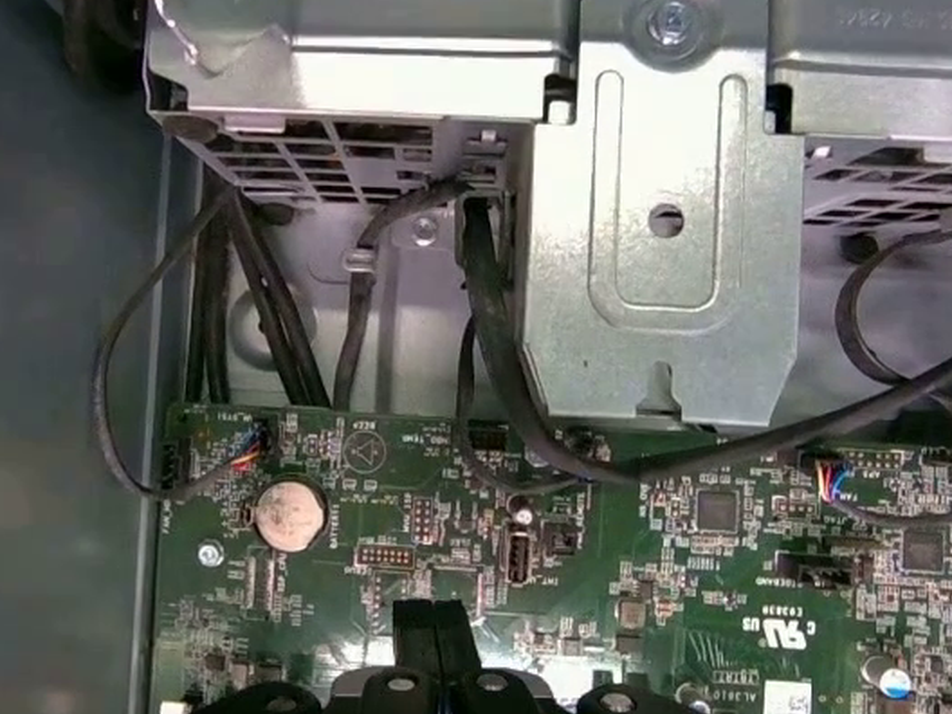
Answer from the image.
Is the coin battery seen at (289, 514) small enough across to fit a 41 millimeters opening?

Yep.

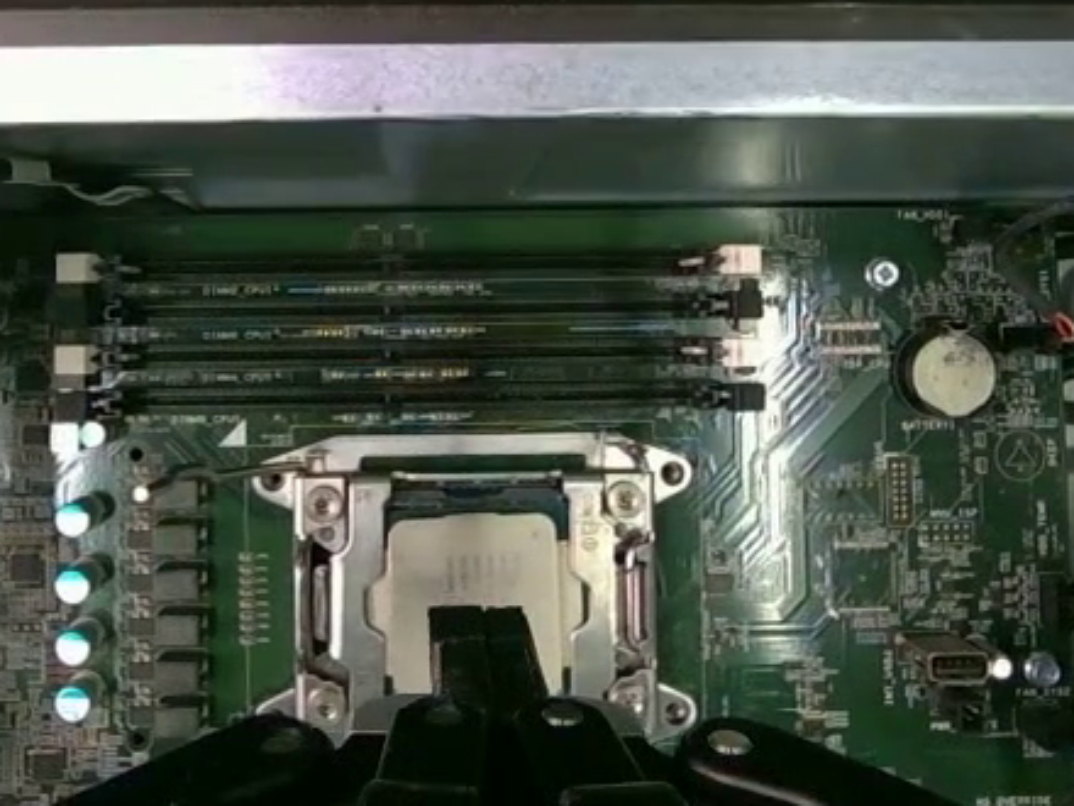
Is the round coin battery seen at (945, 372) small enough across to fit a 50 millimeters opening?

Yep.

